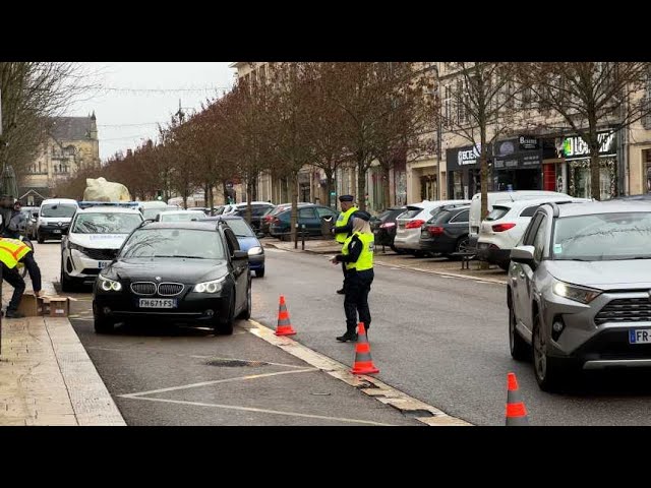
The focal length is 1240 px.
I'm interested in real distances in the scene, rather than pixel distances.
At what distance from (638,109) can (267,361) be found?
22.7 m

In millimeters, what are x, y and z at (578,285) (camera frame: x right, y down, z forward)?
(2108, 344, 10367)

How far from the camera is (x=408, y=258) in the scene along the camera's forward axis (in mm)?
35969

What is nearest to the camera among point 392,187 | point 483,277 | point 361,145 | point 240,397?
point 240,397

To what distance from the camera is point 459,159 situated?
55625 mm

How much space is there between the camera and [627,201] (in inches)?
484

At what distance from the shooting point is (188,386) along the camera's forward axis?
37.4 feet

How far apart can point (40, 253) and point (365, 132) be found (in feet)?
39.1

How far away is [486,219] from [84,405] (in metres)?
18.2

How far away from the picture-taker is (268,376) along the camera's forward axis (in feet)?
40.0

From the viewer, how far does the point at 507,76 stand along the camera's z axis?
31031 mm

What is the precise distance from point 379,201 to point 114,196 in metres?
18.9

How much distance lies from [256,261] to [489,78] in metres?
8.25

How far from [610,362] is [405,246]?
2471 cm

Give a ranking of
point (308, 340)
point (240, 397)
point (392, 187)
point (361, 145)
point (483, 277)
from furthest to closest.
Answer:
point (392, 187) → point (361, 145) → point (483, 277) → point (308, 340) → point (240, 397)

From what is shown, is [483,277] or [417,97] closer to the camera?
[483,277]

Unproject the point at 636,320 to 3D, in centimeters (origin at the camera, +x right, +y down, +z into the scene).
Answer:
(253, 63, 1014)

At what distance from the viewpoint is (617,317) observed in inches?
400

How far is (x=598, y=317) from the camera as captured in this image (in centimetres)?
1016

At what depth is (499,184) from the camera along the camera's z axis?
5119 cm

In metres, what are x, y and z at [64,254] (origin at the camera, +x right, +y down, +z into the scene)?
(-4.91, 0.20, 23.38)

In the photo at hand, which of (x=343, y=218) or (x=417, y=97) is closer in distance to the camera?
(x=343, y=218)

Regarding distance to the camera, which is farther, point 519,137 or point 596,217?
point 519,137
